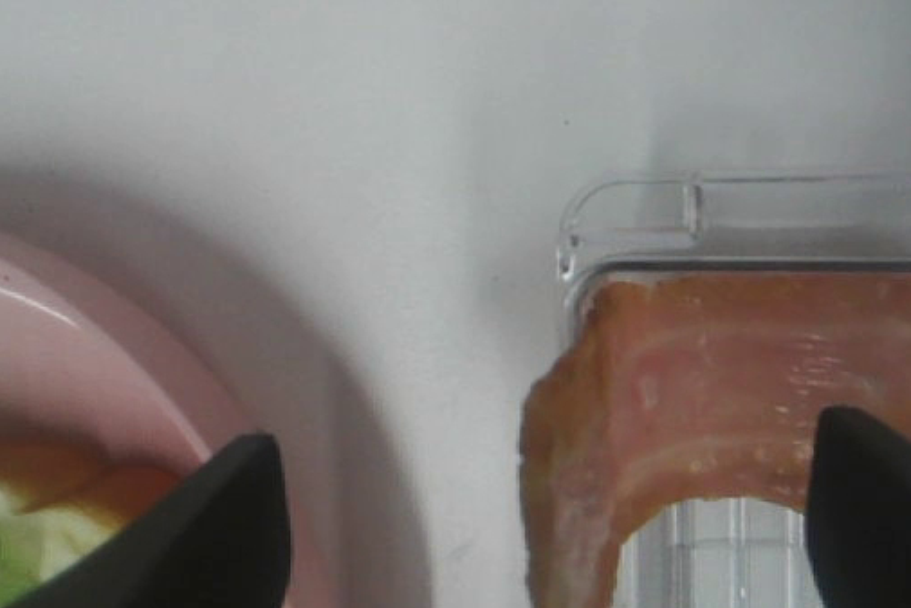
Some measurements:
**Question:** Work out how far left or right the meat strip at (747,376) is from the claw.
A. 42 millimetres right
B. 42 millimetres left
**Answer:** A.

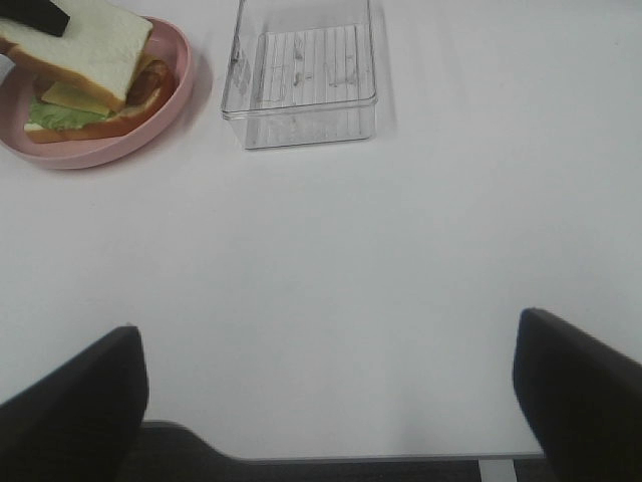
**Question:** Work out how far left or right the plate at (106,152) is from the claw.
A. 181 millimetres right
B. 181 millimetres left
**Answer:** B.

